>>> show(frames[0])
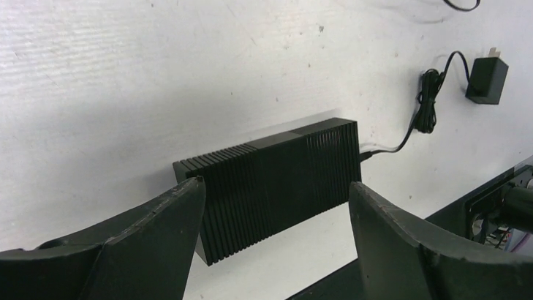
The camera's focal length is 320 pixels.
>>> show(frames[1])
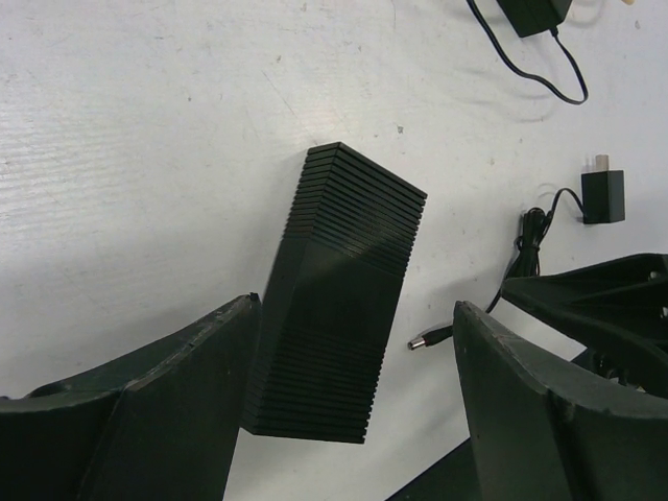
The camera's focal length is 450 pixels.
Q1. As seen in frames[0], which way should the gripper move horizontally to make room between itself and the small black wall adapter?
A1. left

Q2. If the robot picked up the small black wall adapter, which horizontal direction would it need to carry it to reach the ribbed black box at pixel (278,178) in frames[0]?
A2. left

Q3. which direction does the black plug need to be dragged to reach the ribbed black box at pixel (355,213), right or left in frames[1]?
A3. left

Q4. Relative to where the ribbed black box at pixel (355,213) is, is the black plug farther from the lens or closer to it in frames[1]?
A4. farther

